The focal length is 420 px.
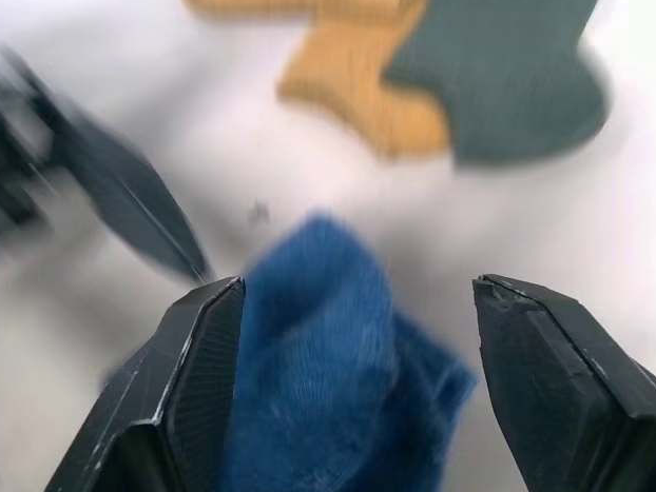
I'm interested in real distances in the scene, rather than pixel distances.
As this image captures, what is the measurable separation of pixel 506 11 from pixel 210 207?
15.7 centimetres

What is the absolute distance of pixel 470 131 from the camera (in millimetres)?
157

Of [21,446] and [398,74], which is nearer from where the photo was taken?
[21,446]

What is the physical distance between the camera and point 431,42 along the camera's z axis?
0.18 metres

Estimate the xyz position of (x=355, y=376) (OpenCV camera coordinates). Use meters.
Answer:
(0.007, 0.031, 0.100)

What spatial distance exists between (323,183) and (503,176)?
0.227 feet

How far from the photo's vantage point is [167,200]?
15.0cm

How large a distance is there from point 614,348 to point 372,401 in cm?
5.2

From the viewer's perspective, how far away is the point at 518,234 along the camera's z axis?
146 mm

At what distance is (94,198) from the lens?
0.15m

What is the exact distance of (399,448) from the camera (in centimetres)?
9.9

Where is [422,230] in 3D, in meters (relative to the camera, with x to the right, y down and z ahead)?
(0.034, -0.006, 0.151)

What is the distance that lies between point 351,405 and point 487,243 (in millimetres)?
78

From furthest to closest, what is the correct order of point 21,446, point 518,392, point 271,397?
point 21,446 > point 271,397 > point 518,392

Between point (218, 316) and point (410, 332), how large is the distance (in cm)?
5.6

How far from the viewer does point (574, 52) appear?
0.569ft

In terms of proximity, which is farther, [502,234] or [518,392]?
[502,234]

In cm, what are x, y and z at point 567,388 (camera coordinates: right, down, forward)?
(3.7, 2.2, 6.4)

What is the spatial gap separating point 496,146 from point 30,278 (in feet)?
0.59

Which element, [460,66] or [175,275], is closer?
[175,275]

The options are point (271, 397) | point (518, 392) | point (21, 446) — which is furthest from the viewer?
point (21, 446)

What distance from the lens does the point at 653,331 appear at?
0.12 m

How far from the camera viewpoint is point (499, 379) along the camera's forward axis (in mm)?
84
